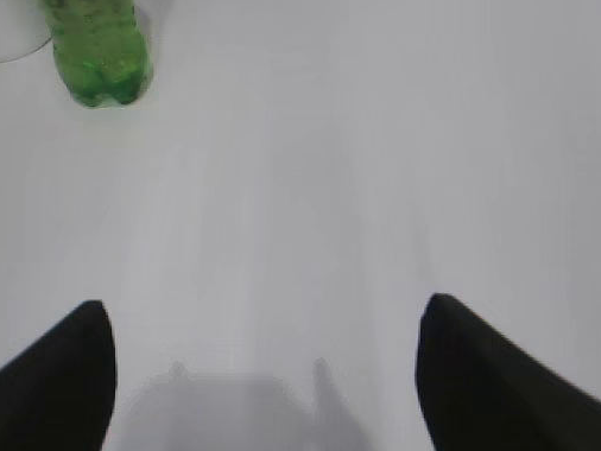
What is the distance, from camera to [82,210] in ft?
1.020

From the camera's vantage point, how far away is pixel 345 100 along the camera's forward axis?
0.367 metres

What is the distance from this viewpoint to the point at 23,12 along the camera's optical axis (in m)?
0.355

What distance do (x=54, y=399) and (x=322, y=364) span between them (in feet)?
0.625

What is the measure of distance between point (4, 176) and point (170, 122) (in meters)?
0.098

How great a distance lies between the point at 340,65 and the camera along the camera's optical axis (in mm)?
386

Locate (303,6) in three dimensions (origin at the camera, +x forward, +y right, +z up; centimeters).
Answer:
(42.2, 0.2, 15.9)

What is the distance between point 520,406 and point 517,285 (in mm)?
228

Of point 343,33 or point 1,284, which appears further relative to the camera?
point 343,33

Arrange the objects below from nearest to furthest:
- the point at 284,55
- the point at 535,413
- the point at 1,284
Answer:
the point at 535,413, the point at 1,284, the point at 284,55

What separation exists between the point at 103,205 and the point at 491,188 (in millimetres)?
213

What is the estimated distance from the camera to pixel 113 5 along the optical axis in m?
0.301

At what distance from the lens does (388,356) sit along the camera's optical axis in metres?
0.270

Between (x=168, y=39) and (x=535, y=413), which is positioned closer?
(x=535, y=413)

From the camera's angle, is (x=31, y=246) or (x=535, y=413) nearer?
(x=535, y=413)

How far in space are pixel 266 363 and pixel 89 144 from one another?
0.564ft

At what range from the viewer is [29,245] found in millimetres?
297

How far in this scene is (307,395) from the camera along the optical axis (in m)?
0.258

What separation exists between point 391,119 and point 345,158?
44mm

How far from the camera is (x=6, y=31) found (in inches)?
14.00

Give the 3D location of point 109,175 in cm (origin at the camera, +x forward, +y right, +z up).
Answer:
(32.6, -10.8, 2.9)

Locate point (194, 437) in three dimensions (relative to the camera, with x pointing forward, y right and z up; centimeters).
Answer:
(24.6, -4.5, -9.0)

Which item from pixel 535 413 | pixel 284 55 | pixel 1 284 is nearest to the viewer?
pixel 535 413
